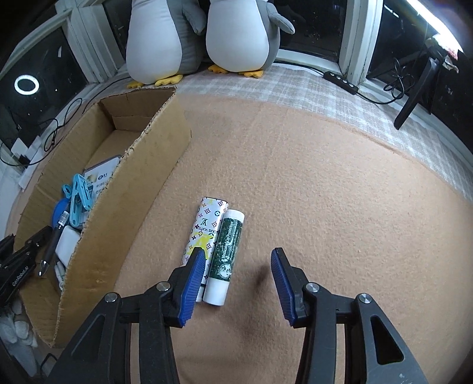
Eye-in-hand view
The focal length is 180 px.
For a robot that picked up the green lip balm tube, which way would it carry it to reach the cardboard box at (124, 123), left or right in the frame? Left
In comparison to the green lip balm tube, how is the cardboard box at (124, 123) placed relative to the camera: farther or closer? Farther
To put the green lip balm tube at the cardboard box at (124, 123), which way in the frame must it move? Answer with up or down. Up
